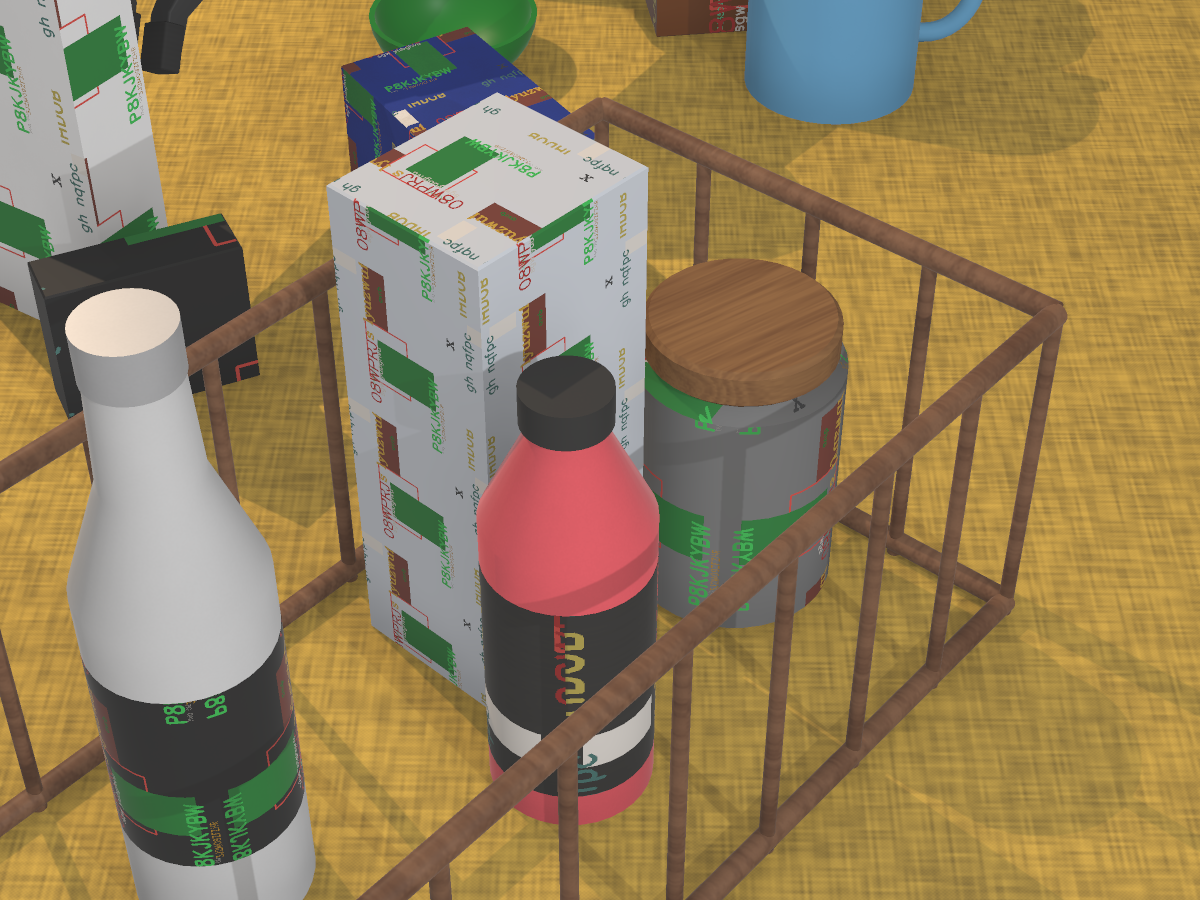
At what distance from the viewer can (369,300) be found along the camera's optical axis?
67.3cm

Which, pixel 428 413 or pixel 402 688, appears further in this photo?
pixel 402 688

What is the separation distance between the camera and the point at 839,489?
0.63m

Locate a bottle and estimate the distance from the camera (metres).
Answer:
(568,586), 0.640 metres

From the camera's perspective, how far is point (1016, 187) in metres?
1.01

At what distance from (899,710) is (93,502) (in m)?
0.31

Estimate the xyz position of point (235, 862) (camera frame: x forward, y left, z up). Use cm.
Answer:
(65.4, 11.5, -13.0)

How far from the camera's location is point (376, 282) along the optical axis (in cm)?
66.5

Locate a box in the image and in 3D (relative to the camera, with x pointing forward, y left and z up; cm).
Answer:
(455, 330), at (64.7, 4.5, 3.7)

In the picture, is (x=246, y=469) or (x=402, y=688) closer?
(x=402, y=688)

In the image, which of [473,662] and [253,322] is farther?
[473,662]

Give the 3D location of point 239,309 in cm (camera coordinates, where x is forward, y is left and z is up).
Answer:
(87.5, 15.2, 5.9)

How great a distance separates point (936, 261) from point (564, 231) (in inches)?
5.80

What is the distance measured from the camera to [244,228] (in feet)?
3.24

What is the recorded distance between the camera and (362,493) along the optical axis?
2.429ft

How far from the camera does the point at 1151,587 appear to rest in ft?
2.63

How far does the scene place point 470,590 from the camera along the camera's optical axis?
0.72 m

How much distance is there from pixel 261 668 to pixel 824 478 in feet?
0.76
